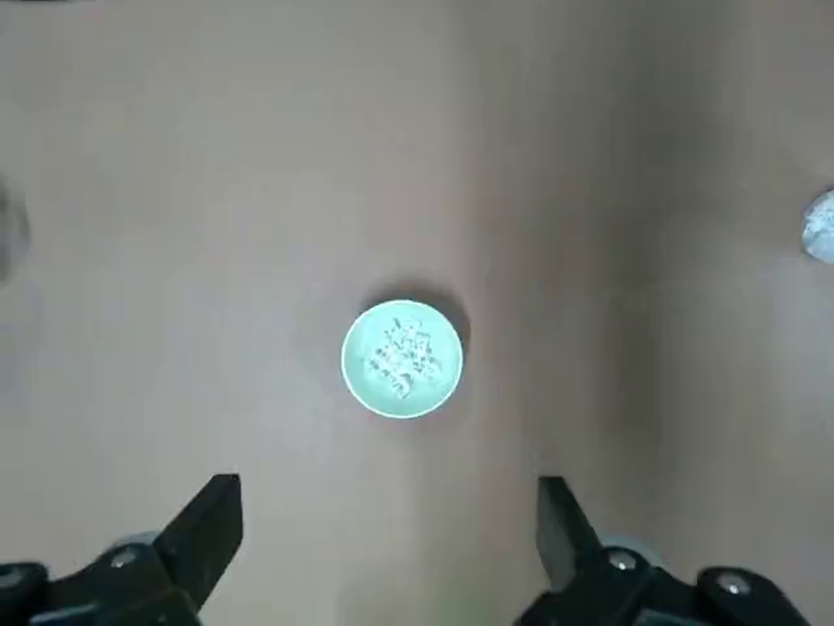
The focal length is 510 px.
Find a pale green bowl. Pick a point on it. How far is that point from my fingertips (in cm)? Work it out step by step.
Where the fingertips would meet: pixel (392, 484), depth ≈ 15.6 cm
Pale green bowl: pixel (372, 387), depth ≈ 59.4 cm
Ahead = object depth - fingertip depth = 59.4 - 15.6 = 43.8 cm
Right of the fingertips ≈ -4.7 cm
Down from the fingertips ≈ 2.9 cm
Straight-line distance = sqrt(ahead^2 + right^2 + down^2) = sqrt(43.8^2 + (-4.7)^2 + 2.9^2) = 44.1 cm
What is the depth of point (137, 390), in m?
0.615
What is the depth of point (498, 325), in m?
0.613
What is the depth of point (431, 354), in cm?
59.8
